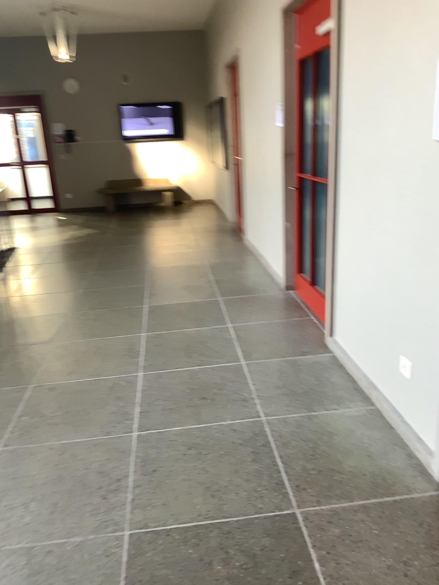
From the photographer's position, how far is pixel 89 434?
8.43 ft

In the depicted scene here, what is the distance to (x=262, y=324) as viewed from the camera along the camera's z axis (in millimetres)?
3867

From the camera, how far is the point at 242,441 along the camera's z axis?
2447 millimetres

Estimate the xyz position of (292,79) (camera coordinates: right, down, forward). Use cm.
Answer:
(60, -176, 406)

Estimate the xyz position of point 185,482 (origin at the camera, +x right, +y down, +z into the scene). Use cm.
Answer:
(-16, 86, 218)

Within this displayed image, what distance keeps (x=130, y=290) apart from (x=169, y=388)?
6.83 ft

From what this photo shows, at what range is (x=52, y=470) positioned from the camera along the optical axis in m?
2.30

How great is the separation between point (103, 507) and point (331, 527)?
0.95 metres

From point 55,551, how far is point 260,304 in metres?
2.79

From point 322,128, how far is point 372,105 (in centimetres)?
100

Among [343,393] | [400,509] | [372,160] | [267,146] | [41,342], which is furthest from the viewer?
[267,146]

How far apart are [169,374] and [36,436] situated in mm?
893

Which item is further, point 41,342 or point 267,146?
point 267,146

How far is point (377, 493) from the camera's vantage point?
205 centimetres

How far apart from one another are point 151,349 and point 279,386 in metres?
1.05

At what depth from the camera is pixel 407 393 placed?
233 centimetres

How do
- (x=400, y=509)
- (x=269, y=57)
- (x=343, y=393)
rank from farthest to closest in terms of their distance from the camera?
(x=269, y=57) → (x=343, y=393) → (x=400, y=509)

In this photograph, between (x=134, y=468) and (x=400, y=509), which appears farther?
(x=134, y=468)

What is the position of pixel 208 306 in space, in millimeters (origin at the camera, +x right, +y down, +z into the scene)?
(-110, 138, 4332)

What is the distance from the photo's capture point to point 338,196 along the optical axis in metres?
3.01

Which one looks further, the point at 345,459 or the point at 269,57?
the point at 269,57

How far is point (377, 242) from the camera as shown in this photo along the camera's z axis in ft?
8.32

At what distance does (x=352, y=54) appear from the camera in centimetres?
265
